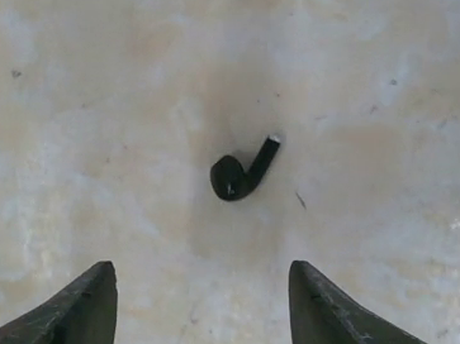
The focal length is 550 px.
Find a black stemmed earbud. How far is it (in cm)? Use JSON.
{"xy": [233, 181], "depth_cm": 21.7}
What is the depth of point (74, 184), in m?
0.232
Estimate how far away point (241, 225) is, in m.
0.222
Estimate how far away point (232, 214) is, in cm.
22.2
